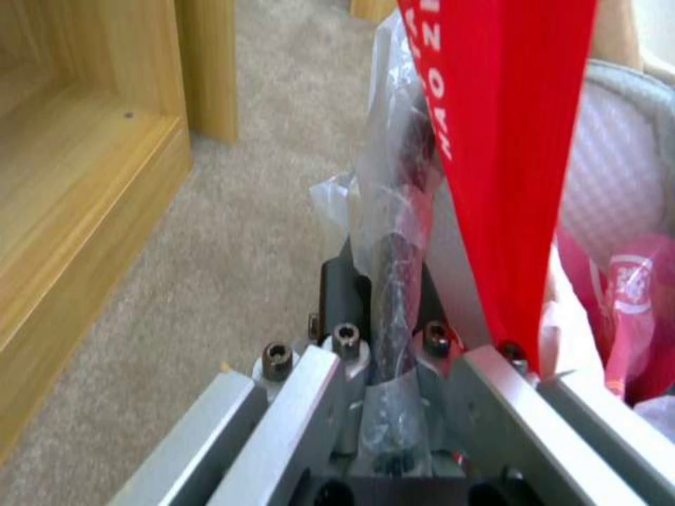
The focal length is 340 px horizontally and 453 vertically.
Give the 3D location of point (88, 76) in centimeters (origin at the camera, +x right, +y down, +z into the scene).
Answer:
(-37.4, -20.2, 51.0)

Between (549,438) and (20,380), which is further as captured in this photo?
(20,380)

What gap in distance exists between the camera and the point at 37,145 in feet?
1.429

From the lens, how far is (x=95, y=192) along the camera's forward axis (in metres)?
0.416

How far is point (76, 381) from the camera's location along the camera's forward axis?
379mm

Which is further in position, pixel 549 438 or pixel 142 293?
pixel 142 293

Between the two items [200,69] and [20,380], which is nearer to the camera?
[20,380]

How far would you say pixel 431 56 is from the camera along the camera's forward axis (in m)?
0.075

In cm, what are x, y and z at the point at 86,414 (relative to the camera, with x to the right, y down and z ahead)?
(-27.0, 12.8, 36.5)

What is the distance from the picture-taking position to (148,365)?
15.90 inches

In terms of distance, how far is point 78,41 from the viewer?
0.482m

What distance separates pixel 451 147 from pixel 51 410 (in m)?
0.456

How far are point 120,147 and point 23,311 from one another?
0.671 ft

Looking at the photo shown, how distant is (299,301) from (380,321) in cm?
39.1

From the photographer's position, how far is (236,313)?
461 mm

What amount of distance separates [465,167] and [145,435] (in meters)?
0.403

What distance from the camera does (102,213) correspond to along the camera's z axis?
401 mm

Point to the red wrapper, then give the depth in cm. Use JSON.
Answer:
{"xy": [506, 161], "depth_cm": 7.8}
